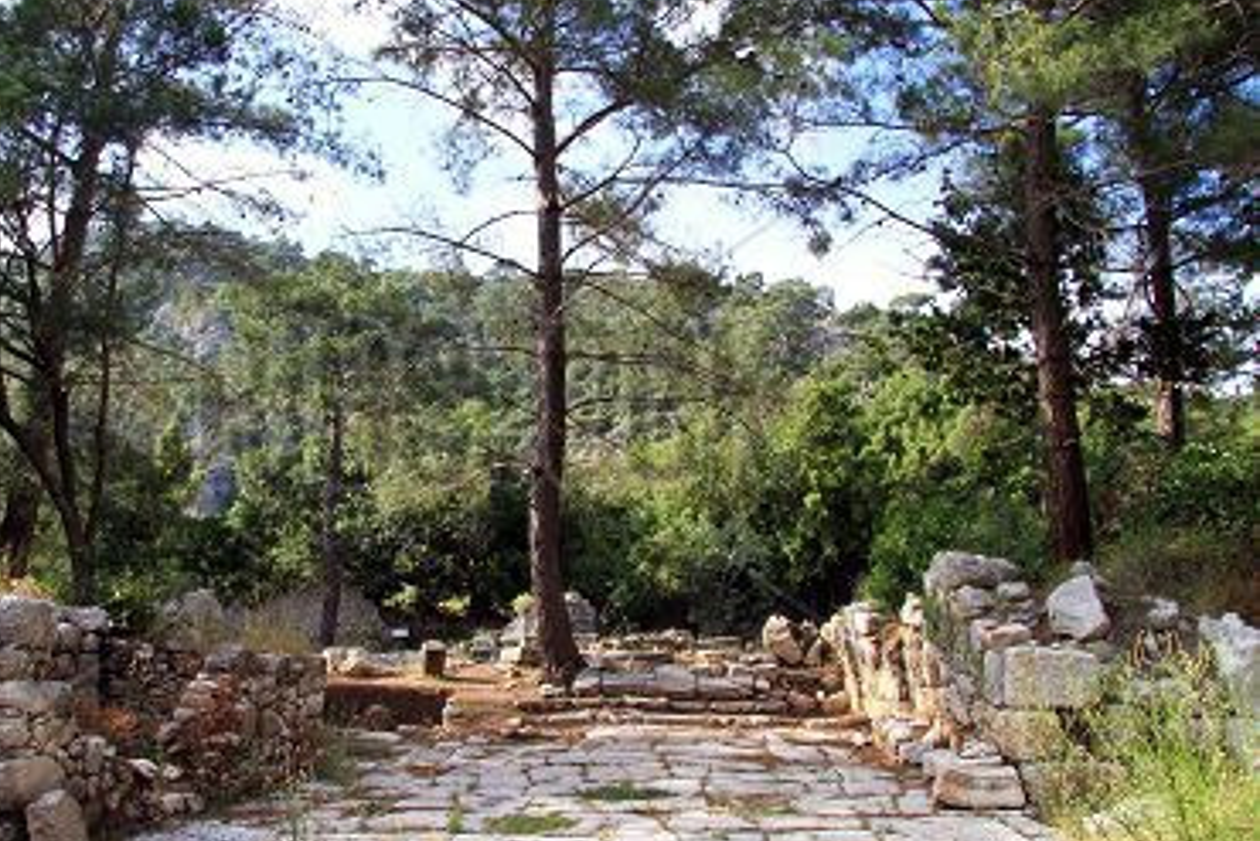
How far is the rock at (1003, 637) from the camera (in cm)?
780.1
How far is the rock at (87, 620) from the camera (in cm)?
857.4
